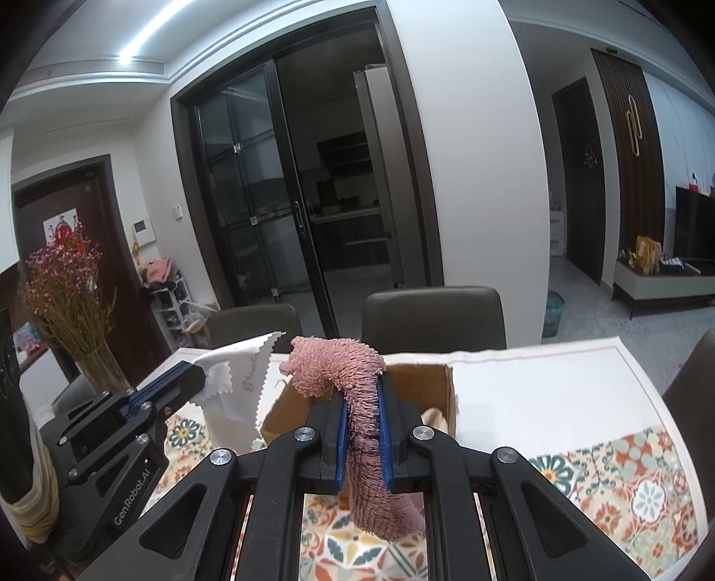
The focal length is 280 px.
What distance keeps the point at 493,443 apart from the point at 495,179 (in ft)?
3.828

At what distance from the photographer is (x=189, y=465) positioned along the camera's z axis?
16.26 inches

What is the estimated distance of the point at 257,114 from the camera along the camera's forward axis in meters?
1.269

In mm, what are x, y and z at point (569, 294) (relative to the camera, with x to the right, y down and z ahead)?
(1926, -128, 2032)

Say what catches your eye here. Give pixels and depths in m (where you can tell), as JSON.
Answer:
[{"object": "white runner", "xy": [536, 393], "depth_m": 0.436}, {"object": "white cloth", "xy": [243, 384], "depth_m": 0.170}, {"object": "box", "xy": [416, 389], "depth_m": 0.390}, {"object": "fluffy pink towel", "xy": [357, 379], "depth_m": 0.104}, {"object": "patterned tile cloth", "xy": [625, 482]}]

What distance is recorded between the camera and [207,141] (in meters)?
1.411

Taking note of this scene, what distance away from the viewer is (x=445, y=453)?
70 mm

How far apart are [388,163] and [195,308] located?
65.20 inches

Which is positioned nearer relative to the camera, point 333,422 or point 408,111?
point 333,422

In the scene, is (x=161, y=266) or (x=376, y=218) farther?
(x=376, y=218)

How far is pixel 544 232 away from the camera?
3.689ft

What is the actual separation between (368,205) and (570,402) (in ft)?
10.989

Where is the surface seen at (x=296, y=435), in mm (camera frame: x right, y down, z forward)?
(-20, 39, 76)

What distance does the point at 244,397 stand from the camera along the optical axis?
170mm

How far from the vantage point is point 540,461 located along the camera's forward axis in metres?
0.311

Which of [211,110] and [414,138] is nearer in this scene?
[414,138]

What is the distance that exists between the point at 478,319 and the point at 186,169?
1.953 meters

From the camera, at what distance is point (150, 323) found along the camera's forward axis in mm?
1753
